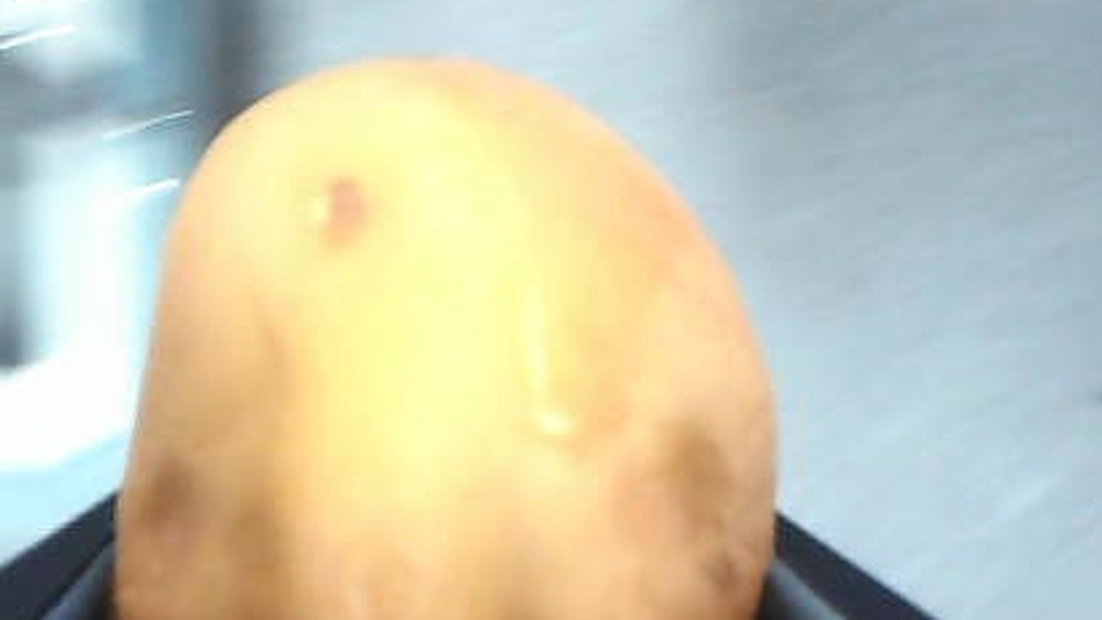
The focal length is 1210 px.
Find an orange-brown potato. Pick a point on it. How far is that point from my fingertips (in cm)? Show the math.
Where the fingertips would meet: pixel (446, 513), depth ~ 13.4 cm
Orange-brown potato: pixel (445, 500), depth ~ 8.4 cm
Ahead = object depth - fingertip depth = 8.4 - 13.4 = -5.0 cm
Right of the fingertips ~ 0.0 cm
Down from the fingertips ~ -1.1 cm
Distance = sqrt(ahead**2 + right**2 + down**2) = sqrt((-5.0)**2 + 0.0**2 + (-1.1)**2) = 5.1 cm
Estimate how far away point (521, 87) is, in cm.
10.6
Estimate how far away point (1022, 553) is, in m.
0.282
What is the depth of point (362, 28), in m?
0.340
